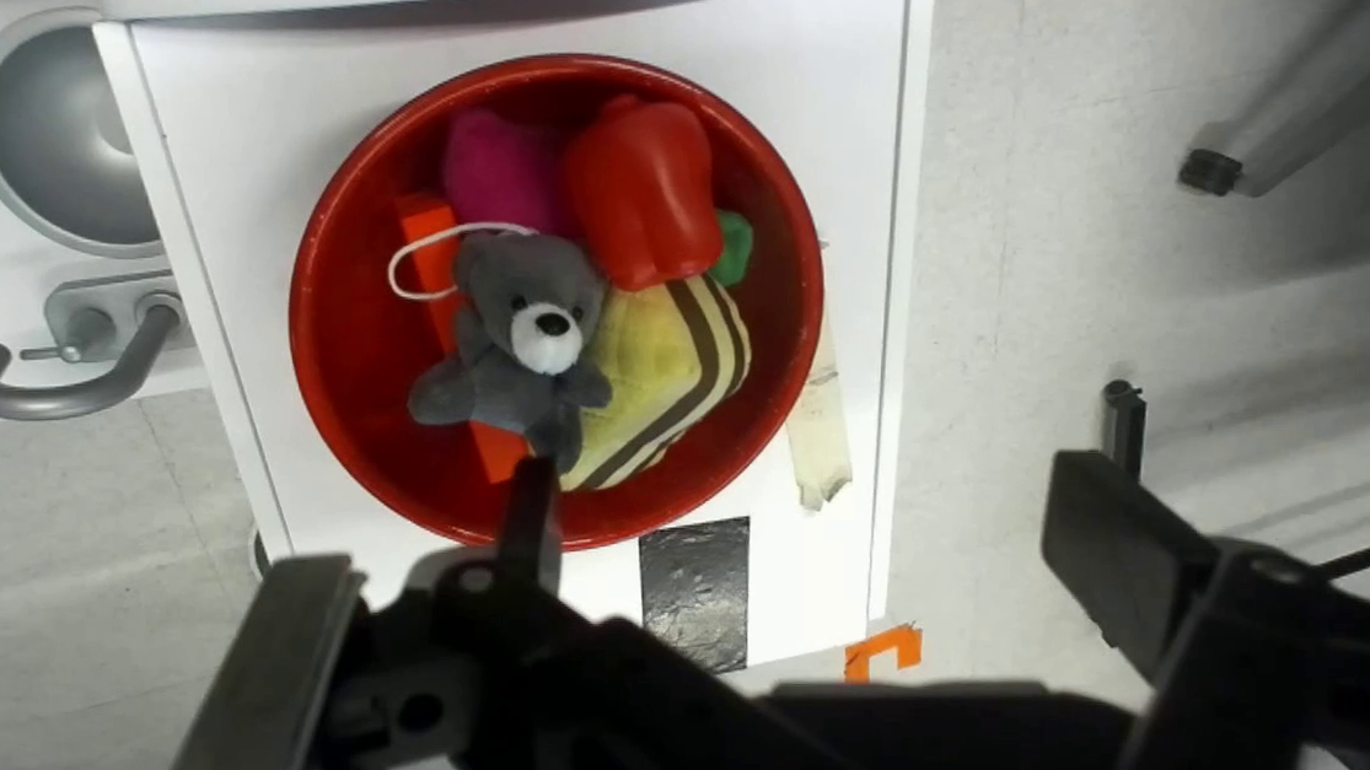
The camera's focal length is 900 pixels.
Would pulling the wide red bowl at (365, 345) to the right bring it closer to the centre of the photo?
Yes.
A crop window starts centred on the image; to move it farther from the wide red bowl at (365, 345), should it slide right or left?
Right.
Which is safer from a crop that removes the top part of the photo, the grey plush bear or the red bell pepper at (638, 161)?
The grey plush bear.
